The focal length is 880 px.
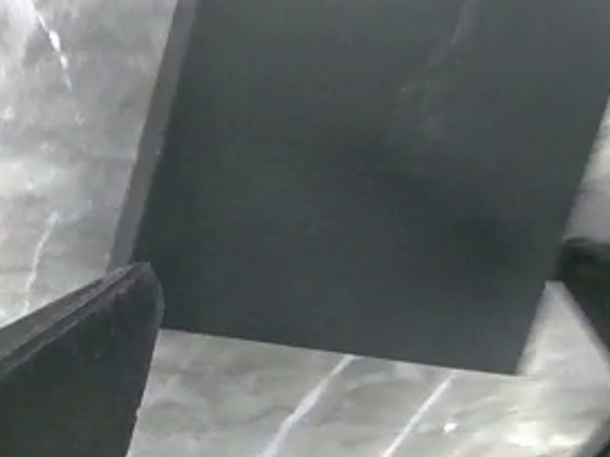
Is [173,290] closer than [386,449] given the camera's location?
Yes

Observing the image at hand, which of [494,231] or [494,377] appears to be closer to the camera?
[494,231]

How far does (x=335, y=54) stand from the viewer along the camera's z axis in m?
0.18

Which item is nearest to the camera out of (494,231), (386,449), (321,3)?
(321,3)

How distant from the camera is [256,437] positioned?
23.0 centimetres

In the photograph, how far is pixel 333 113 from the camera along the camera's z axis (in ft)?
0.60

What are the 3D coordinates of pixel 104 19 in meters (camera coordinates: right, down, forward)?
(-0.041, -0.044, 0.189)

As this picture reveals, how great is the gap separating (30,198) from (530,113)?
0.364 feet

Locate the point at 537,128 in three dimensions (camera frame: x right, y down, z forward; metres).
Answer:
(0.053, -0.023, 0.196)

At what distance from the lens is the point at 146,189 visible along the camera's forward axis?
0.18m

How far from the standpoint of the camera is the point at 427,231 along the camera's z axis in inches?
7.72

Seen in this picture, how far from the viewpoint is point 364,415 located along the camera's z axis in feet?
0.78

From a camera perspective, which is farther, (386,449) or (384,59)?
(386,449)

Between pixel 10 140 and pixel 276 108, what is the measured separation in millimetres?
57

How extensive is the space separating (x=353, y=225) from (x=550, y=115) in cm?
5.3

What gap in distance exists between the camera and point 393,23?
0.18 metres

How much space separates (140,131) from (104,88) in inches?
0.47

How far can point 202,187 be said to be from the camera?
0.18 metres

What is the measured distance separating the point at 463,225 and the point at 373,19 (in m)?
0.05

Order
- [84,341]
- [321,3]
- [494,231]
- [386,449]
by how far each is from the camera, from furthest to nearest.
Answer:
[386,449] → [494,231] → [321,3] → [84,341]

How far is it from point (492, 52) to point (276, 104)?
4.9 centimetres

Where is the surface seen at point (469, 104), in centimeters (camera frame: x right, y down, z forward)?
(3.6, -2.7, 19.0)

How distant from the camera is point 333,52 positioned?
0.18 meters
